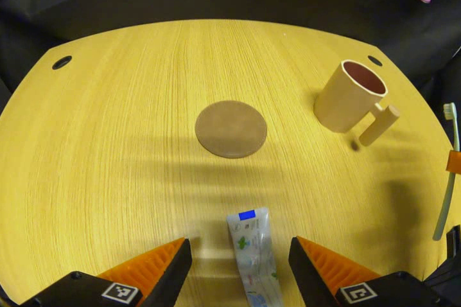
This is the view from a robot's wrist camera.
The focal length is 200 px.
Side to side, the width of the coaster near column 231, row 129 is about nine centimetres.
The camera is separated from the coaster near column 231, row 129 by twenty-four centimetres.
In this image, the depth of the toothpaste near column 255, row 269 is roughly seventeen centimetres.
